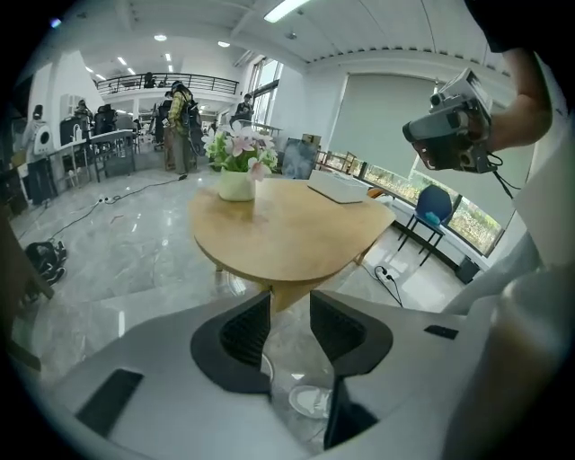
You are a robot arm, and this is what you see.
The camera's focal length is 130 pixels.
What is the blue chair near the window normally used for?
It is normally used for sitting on.
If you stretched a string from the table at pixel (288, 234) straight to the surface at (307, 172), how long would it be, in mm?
2777
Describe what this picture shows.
A wide-angle view from a gripper shows a wooden table with a pot of pink and white flowers and a flat, light-coloured object on it, in a bright room with people in the background and an arm with a handheld device on the right.
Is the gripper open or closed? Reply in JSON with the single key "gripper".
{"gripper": "open"}
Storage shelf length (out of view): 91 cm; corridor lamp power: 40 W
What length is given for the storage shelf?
91 cm
